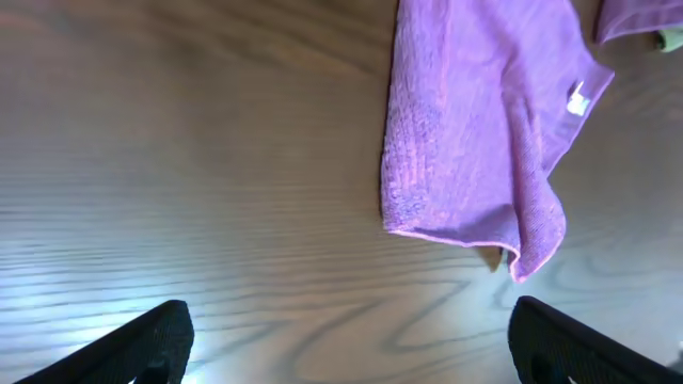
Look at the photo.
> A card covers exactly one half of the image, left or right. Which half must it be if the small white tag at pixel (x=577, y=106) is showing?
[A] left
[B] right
A
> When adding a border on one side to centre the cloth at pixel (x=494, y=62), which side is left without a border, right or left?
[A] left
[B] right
A
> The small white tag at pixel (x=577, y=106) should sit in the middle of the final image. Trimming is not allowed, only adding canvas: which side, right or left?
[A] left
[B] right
B
